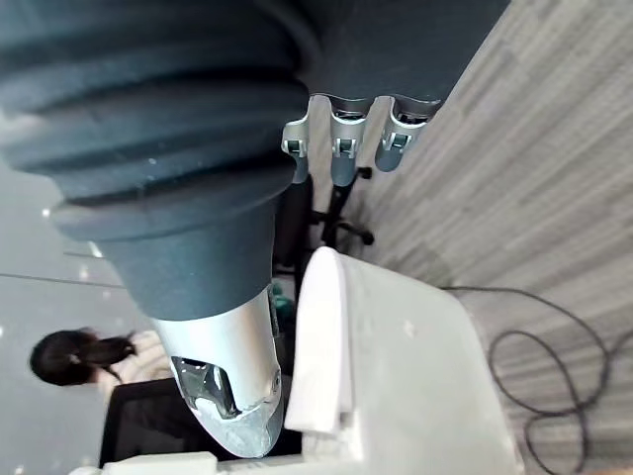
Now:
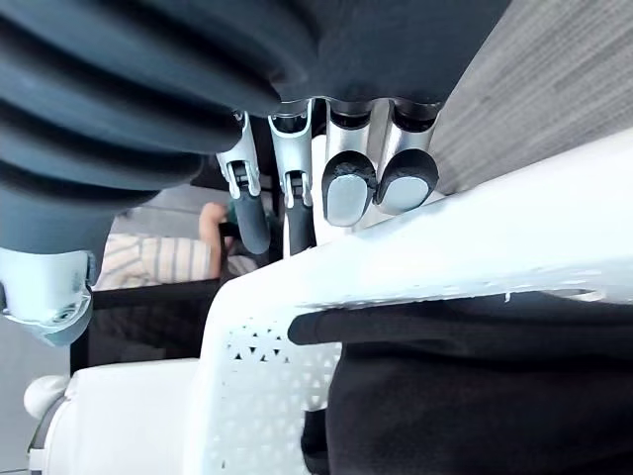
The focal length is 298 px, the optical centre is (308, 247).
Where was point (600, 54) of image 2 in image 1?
[551, 179]
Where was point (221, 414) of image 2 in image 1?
out of view
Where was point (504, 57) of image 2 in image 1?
[477, 177]
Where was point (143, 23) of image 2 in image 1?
on the gripper
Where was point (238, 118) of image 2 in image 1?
on the gripper
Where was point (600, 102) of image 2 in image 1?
[556, 218]
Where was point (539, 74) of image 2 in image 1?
[505, 192]
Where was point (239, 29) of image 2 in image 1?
on the gripper
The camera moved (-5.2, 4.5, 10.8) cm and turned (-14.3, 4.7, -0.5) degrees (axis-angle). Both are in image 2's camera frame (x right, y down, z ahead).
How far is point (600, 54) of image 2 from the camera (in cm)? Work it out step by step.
In image 1: (551, 179)
Lens distortion: too large to triangulate
Estimated depth ≈ 52.2 cm
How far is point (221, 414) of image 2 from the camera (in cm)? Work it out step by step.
In image 1: out of view, so can't triangulate
Estimated depth ≈ 17.1 cm
